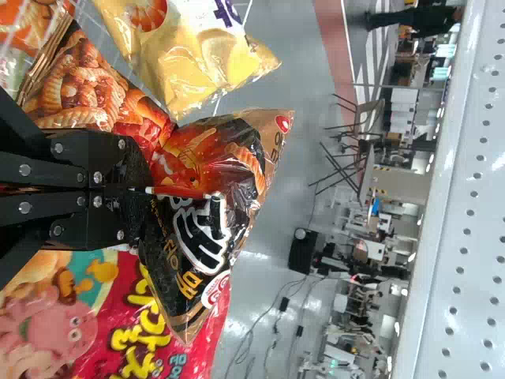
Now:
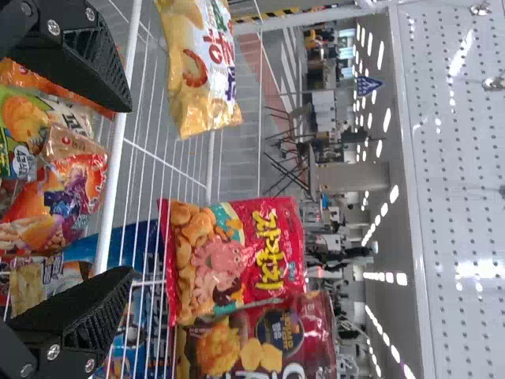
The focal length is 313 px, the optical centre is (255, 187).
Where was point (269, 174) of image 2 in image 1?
[321, 167]
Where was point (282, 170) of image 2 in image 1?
[335, 165]
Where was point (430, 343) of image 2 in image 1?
out of view
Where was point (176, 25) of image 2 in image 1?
out of view
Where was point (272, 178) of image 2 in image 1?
[323, 172]
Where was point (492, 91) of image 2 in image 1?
out of view
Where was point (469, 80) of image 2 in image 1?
out of view
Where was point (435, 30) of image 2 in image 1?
out of view
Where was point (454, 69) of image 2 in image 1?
out of view
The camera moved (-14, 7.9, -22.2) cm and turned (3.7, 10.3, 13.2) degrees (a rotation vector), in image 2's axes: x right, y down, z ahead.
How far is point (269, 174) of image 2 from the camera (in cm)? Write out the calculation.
In image 1: (321, 167)
Lens distortion: small
With the camera's turn undone = (321, 167) rotated by (-3.7, -10.3, -13.2) degrees = (260, 179)
Disparity in x = 260 − 269 = -9 px, too small to triangulate
Estimated depth ≈ 492.0 cm
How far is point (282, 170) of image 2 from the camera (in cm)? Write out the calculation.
In image 1: (335, 165)
Lens distortion: small
With the camera's turn undone = (335, 165) rotated by (-3.7, -10.3, -13.2) degrees = (273, 175)
Disparity in x = 273 − 282 = -9 px, too small to triangulate
Estimated depth ≈ 542.1 cm
